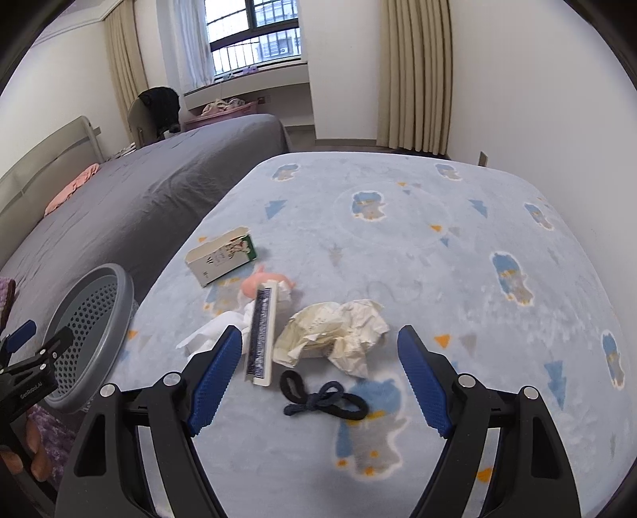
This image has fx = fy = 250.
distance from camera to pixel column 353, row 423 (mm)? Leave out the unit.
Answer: 161
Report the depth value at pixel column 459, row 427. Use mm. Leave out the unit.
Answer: 50
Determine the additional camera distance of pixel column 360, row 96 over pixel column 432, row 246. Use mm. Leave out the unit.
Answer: 1211
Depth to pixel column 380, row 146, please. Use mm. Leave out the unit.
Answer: 1690
